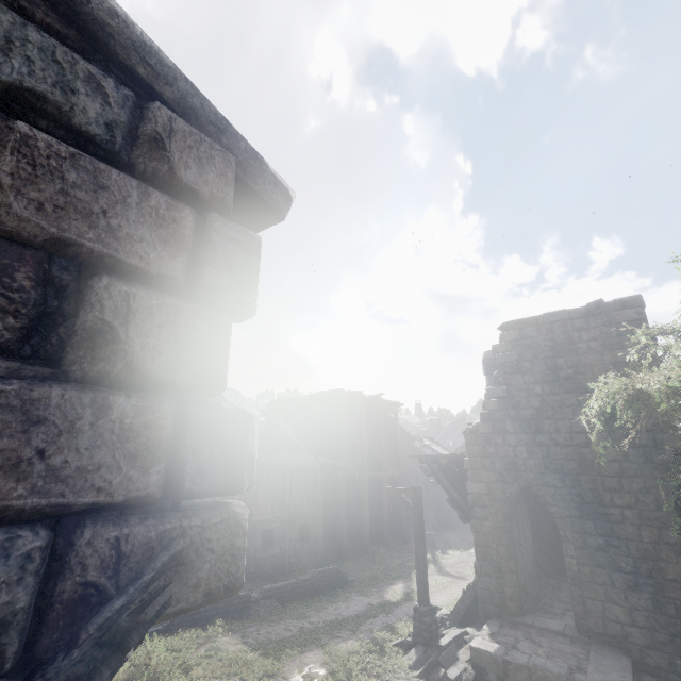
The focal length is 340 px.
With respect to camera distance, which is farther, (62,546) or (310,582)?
(310,582)

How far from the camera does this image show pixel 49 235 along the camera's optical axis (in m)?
1.13

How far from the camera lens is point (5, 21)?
1.17 m

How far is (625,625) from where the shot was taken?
30.1ft

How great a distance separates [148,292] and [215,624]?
13887mm

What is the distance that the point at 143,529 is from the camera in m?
1.17

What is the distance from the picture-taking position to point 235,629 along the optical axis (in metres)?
11.0

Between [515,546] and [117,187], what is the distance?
14172 mm

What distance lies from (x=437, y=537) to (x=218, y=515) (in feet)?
104

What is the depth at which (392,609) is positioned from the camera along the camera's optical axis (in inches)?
528

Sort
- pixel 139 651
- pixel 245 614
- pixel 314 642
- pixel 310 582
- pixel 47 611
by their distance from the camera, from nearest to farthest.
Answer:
pixel 47 611
pixel 139 651
pixel 314 642
pixel 245 614
pixel 310 582

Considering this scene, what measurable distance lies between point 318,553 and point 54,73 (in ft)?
73.8

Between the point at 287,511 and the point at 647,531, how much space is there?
50.0 ft

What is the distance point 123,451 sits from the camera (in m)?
1.17

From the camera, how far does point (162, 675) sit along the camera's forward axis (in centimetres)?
838

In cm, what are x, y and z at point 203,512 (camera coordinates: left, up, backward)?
(54, -68, -134)

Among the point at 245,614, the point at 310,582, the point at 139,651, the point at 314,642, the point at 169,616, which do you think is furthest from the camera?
the point at 310,582

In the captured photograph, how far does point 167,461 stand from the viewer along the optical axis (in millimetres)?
1283

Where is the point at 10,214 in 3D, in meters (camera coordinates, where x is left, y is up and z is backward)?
(1.03, 0.39, -1.06)

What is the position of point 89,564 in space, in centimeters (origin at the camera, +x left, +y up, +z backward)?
(77, -69, -104)

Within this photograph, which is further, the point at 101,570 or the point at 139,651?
the point at 139,651

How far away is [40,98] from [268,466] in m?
19.2

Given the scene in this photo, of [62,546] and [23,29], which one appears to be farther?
[23,29]
